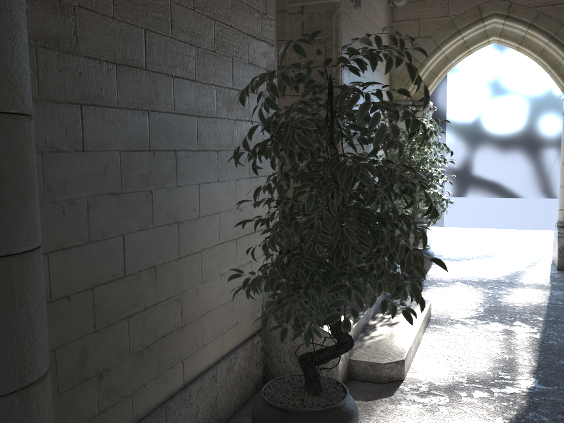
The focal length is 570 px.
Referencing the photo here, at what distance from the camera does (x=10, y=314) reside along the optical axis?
92 centimetres

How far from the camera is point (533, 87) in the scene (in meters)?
7.34

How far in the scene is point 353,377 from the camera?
3.00 meters

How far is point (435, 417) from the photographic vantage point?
2.58 metres

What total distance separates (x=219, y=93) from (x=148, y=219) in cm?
75

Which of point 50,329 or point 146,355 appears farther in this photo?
point 146,355

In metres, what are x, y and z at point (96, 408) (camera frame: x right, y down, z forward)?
(-0.57, 0.61, 1.72)

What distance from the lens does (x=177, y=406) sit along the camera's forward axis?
214 cm

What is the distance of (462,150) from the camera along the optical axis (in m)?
7.71

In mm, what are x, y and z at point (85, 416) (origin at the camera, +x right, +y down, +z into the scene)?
(-593, 619, 1677)

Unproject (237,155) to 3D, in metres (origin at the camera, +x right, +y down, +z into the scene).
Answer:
(-0.15, -0.18, 1.88)

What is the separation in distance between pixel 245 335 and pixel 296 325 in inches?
36.6

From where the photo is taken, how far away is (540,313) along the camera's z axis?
4.21 m

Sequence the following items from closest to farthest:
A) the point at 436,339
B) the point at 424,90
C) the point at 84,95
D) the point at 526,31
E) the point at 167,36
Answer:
the point at 84,95 < the point at 424,90 < the point at 167,36 < the point at 436,339 < the point at 526,31

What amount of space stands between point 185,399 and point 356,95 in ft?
4.34

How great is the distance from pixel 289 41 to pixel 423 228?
812 millimetres

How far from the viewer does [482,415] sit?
2599 millimetres

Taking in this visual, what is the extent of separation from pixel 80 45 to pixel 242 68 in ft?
3.64

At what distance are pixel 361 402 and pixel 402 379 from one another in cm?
37

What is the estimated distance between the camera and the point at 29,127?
968mm

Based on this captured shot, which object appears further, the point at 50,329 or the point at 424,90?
the point at 424,90

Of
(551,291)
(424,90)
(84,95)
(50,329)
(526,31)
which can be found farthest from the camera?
(526,31)

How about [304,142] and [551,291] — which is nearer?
[304,142]
